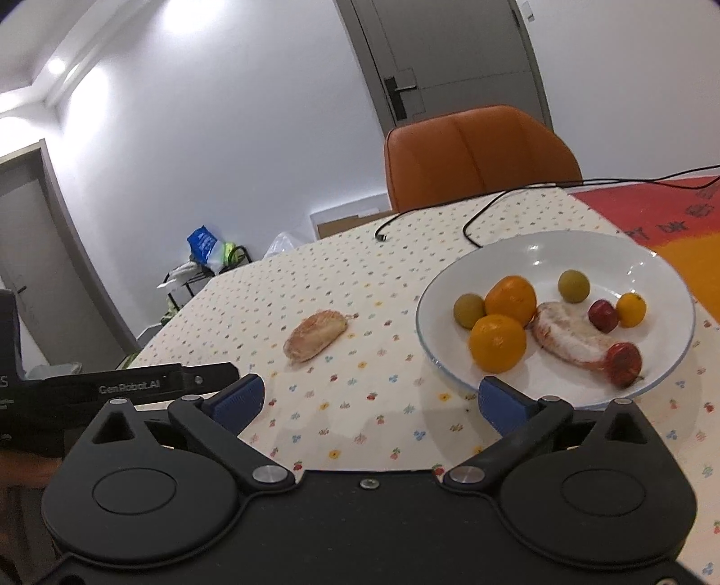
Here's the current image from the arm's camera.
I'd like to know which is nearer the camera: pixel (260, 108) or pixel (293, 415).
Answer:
pixel (293, 415)
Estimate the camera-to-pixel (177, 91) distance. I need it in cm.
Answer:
148 cm
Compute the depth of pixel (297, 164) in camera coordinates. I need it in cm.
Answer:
170 cm
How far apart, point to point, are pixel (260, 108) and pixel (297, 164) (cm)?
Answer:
39 cm
